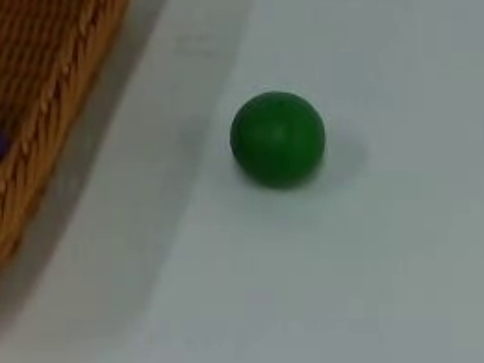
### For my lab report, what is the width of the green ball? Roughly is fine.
4 centimeters

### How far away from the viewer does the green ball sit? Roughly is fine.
51 centimeters

